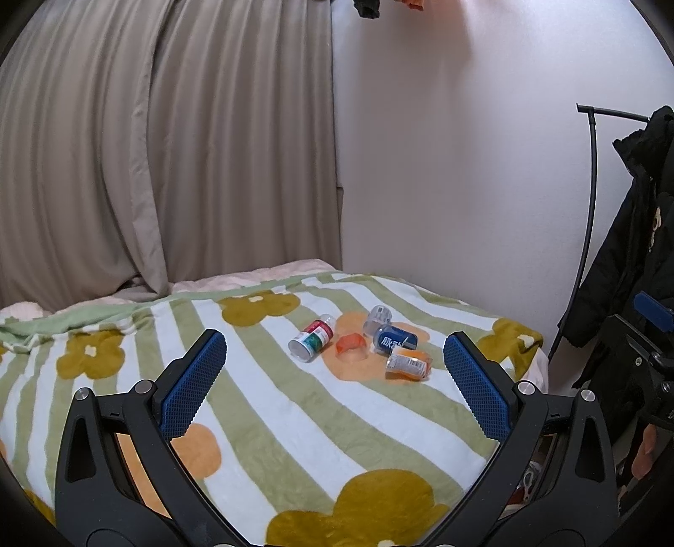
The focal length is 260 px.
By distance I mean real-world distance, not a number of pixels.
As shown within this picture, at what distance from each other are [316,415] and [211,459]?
0.204 meters

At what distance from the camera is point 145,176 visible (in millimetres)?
692

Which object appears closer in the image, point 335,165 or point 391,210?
point 391,210

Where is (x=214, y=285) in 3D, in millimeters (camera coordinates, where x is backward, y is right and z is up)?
(-1017, -523, -99)

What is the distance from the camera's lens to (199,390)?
0.257 feet

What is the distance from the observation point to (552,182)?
1.844 ft

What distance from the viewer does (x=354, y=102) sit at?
1.124 m

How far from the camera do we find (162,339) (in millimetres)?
577

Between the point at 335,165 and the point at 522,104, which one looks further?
the point at 335,165

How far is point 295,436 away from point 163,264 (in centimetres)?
74.1

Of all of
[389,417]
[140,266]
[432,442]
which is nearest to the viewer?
[432,442]

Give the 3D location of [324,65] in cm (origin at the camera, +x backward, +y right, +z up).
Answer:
(-113.4, -6.7, 110.1)

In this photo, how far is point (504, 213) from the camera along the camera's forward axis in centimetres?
72.1

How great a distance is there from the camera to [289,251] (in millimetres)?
1359

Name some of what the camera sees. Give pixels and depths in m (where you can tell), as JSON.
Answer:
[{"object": "orange can", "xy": [409, 364], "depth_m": 0.458}, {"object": "clear bottle", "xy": [377, 318]}, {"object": "blue can", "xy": [394, 339], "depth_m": 0.538}, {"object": "bed", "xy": [295, 425], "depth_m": 0.377}, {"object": "cup", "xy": [352, 348], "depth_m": 0.591}]

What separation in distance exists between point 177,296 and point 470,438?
92.9cm

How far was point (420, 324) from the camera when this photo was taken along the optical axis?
2.233ft

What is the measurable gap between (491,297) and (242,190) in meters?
1.145
